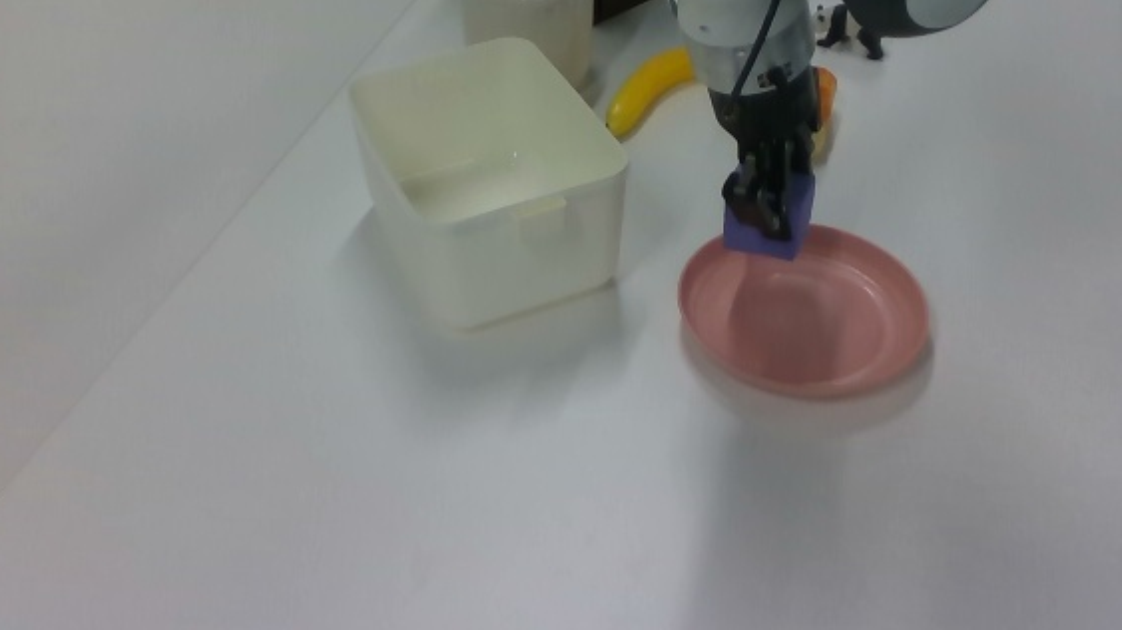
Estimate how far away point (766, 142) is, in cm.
88.7
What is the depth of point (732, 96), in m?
0.858
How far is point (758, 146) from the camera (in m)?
0.882
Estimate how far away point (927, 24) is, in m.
0.713
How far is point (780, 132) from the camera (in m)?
0.870
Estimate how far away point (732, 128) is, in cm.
88.1
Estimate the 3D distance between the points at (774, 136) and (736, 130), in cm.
2.7
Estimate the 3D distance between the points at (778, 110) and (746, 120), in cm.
2.4
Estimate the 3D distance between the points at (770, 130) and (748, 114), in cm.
2.2
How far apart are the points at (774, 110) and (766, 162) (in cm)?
5.4
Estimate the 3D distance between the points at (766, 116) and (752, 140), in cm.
2.7
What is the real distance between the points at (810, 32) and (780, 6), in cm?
5.0
